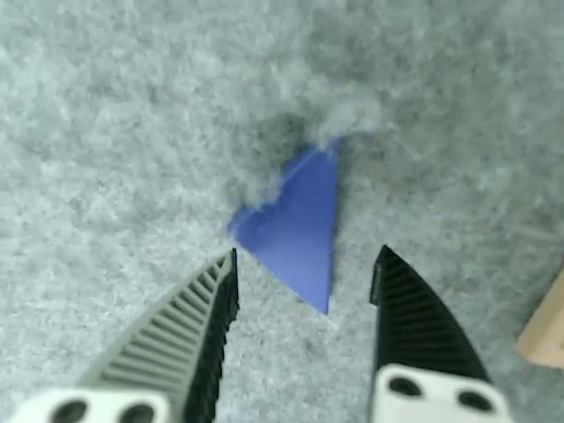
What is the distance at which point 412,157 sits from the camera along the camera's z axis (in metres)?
0.121

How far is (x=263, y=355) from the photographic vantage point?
0.504 feet

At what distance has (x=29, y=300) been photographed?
0.141m

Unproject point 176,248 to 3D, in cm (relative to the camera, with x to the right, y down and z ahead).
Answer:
(-3.5, 1.1, 13.3)

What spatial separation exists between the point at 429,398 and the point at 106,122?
10.7 centimetres

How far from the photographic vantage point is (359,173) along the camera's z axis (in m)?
0.123

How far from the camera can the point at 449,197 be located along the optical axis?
0.126 metres

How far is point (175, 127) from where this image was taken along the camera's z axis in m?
0.116

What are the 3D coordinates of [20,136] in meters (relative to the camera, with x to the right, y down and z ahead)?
(-0.076, -0.023, 0.117)

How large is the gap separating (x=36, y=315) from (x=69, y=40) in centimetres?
9.6

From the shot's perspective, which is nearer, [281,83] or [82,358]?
[281,83]

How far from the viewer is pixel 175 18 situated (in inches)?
4.12

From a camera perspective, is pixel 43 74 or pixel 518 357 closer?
pixel 43 74

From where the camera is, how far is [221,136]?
117mm

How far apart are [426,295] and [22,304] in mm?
136

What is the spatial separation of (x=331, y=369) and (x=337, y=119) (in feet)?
0.320

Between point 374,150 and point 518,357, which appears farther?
point 518,357

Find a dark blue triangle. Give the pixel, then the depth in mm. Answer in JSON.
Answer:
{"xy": [297, 230], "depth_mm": 128}
